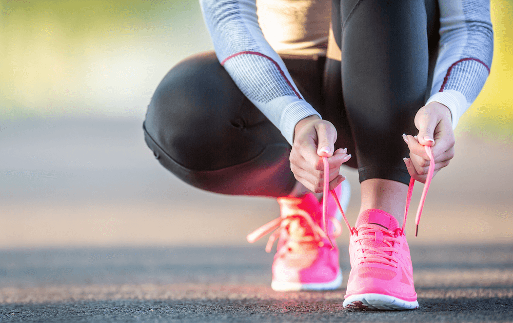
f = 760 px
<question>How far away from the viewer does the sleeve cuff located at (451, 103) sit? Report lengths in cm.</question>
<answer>109.0 cm</answer>
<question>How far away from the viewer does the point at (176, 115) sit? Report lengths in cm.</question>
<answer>127.0 cm</answer>
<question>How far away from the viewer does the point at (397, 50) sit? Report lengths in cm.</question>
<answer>111.2 cm</answer>
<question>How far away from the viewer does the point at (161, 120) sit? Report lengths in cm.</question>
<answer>128.5 cm</answer>
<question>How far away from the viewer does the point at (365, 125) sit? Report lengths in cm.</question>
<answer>112.0 cm</answer>
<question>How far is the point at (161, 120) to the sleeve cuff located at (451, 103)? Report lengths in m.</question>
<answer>0.482 m</answer>
